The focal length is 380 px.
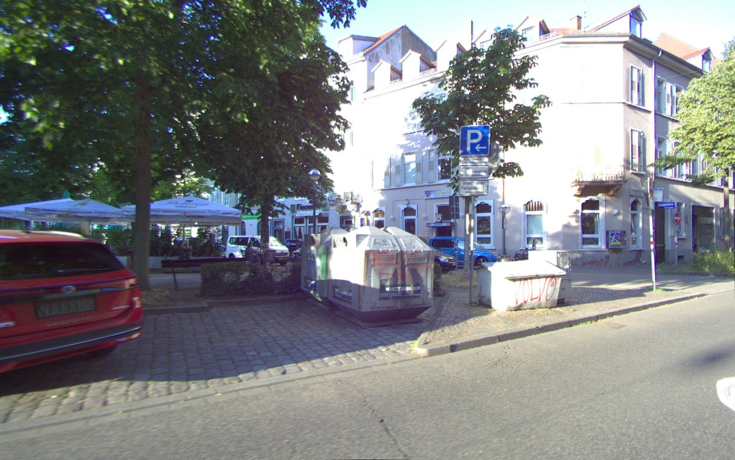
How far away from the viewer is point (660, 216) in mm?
25656

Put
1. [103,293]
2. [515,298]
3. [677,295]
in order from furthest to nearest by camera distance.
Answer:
1. [677,295]
2. [515,298]
3. [103,293]

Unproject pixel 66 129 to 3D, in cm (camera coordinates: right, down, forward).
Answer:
(-427, -139, 529)

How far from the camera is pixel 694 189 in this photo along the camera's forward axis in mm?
27809

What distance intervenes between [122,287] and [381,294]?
3584 mm

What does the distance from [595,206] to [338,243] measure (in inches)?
846

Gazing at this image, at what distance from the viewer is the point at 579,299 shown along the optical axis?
852 centimetres

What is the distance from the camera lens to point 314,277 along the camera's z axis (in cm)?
766

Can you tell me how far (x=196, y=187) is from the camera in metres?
26.0

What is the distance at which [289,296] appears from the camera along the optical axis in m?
8.70

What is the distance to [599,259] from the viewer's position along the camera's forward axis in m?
22.6

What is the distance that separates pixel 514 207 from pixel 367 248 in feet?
67.4

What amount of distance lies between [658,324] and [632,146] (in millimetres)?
21239

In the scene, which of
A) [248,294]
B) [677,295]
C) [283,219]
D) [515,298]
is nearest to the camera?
[515,298]

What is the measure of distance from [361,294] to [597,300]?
5802mm

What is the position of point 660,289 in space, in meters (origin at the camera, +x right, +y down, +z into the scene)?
(7.90, 1.49, 10.24)

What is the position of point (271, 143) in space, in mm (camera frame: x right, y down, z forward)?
(-1788, -1559, 6841)

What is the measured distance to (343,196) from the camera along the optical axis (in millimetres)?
31787

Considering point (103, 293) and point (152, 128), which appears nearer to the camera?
point (103, 293)

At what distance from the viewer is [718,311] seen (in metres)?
7.73

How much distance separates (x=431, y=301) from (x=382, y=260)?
246 centimetres

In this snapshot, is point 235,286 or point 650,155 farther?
point 650,155

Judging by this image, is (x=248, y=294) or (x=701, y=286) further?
(x=701, y=286)
